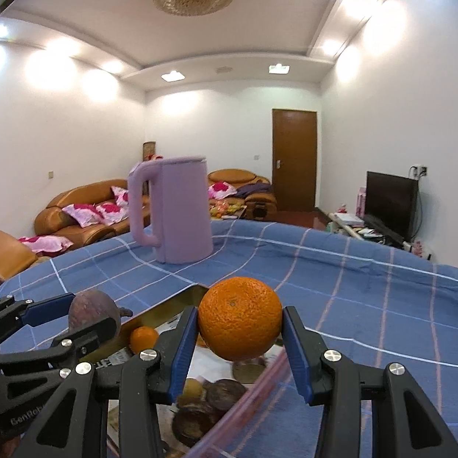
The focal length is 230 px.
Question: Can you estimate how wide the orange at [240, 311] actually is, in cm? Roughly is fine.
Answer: 4 centimeters.

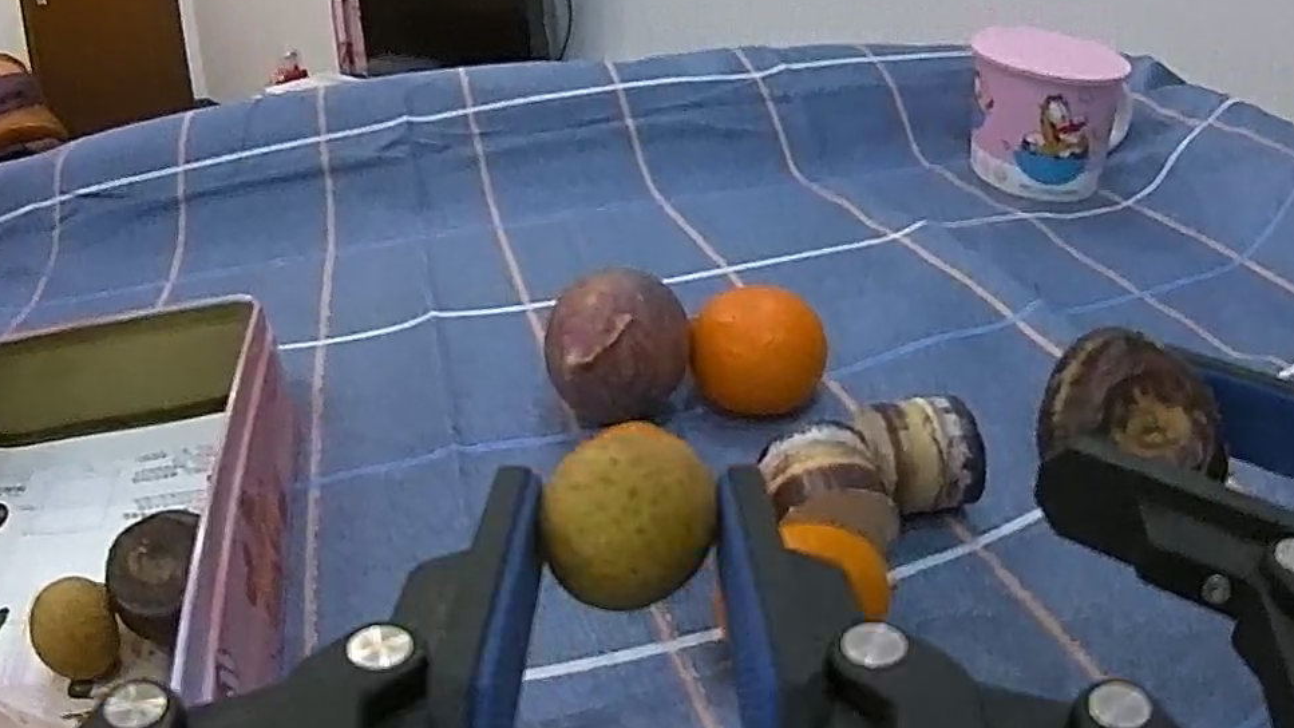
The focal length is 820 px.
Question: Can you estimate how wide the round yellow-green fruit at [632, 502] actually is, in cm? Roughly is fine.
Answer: 3 centimeters.

